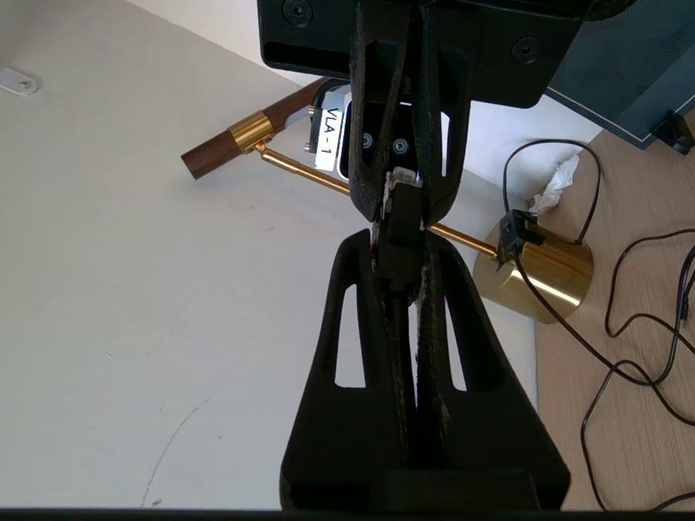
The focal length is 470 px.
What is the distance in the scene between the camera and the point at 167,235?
557mm

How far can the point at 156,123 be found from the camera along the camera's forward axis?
65.7 cm

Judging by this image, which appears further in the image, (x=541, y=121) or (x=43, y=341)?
(x=541, y=121)

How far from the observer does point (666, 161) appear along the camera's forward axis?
0.529 metres

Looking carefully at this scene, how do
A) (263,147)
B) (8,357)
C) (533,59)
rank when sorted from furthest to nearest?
(263,147)
(8,357)
(533,59)

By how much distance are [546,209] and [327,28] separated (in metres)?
0.626

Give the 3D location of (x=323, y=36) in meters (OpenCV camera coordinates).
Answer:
(-0.009, -0.085, 0.179)

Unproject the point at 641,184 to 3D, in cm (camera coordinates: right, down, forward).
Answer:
(35.1, -9.0, 55.1)

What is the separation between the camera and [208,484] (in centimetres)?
41.2

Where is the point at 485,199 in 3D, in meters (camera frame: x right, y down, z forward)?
(0.229, -0.102, 0.778)

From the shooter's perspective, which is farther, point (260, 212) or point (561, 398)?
point (260, 212)

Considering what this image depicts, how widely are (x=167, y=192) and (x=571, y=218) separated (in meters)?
0.547

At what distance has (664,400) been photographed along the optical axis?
39.9 cm

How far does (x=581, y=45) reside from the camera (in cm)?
50.3

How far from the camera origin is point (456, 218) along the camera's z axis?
733 mm

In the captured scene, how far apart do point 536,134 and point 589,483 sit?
48.3 centimetres

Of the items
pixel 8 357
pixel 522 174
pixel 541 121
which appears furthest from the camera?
pixel 522 174

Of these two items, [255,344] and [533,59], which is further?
[255,344]

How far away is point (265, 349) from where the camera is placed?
509 millimetres

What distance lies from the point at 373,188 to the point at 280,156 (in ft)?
1.570

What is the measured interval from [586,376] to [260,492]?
0.361 m

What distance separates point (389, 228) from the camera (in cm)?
11.8

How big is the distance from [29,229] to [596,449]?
630 mm
